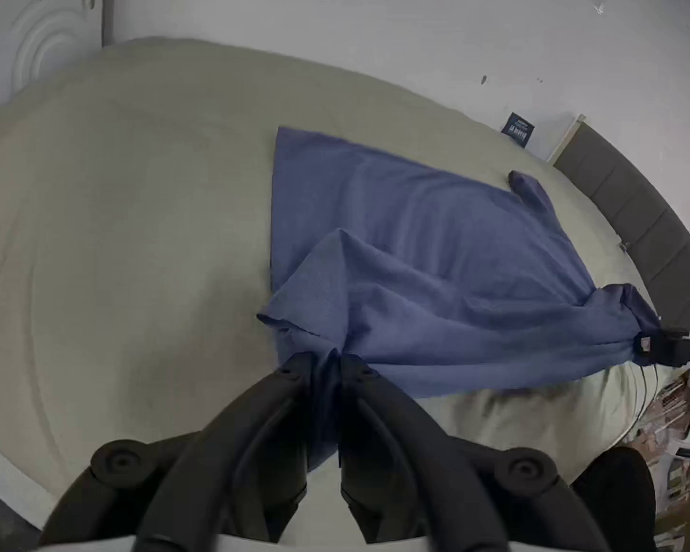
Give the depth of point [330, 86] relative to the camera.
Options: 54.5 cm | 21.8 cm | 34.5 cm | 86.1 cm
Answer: 54.5 cm
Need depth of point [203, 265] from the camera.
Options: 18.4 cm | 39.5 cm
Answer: 18.4 cm
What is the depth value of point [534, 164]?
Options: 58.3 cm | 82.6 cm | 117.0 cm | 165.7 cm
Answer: 82.6 cm
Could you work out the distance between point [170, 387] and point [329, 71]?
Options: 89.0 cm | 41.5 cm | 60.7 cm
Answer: 89.0 cm
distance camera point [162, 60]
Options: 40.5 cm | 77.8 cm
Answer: 40.5 cm
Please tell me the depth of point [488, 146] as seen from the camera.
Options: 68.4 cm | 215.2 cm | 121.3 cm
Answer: 68.4 cm
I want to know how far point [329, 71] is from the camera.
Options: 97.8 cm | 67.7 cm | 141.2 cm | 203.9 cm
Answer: 67.7 cm
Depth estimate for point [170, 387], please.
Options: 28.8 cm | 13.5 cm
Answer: 13.5 cm
